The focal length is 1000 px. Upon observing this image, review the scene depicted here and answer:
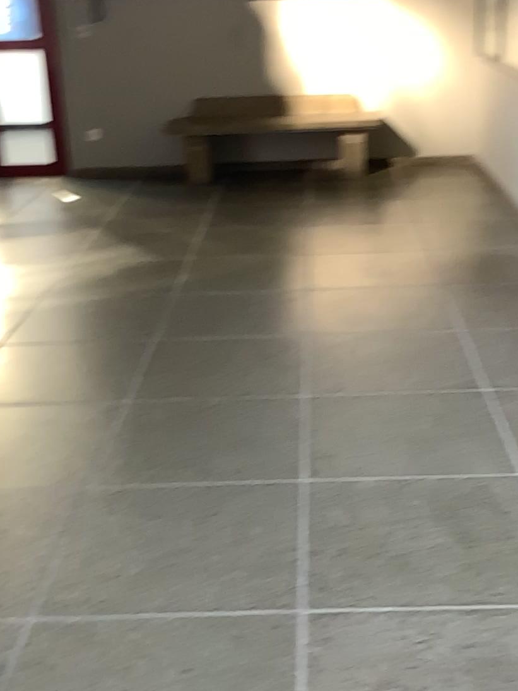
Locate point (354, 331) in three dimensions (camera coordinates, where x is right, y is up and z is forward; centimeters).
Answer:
(42, 6, 439)

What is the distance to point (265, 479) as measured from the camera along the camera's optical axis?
10.5 ft

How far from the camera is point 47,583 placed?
8.91ft

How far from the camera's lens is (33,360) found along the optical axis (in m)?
4.26

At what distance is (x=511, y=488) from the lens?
3.04 metres

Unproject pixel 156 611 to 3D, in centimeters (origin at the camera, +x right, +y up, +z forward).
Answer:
(-26, -67, 257)

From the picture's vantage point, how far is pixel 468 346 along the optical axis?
4.18 m

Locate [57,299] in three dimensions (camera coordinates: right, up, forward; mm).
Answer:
(-1000, 231, 5005)

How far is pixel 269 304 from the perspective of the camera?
15.7 ft

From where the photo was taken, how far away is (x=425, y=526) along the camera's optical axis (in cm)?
287

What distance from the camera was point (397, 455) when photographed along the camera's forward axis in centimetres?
330

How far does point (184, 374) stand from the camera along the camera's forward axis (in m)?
4.03
